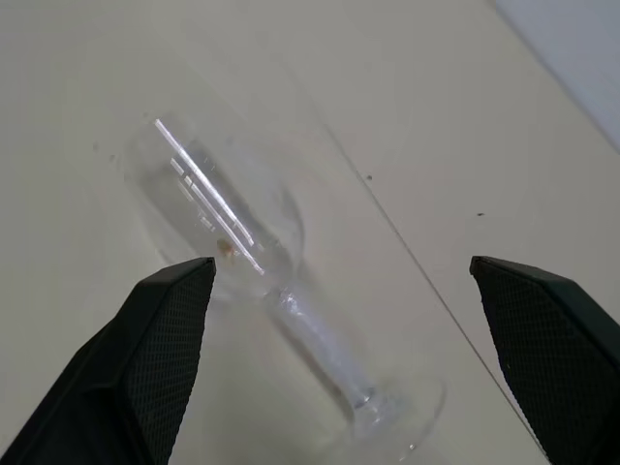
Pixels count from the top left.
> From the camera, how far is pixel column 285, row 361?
That's 20.3 cm.
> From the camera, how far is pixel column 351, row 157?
That's 29.5 cm.
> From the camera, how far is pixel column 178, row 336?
That's 7.5 cm.
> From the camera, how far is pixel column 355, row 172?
That's 28.9 cm.
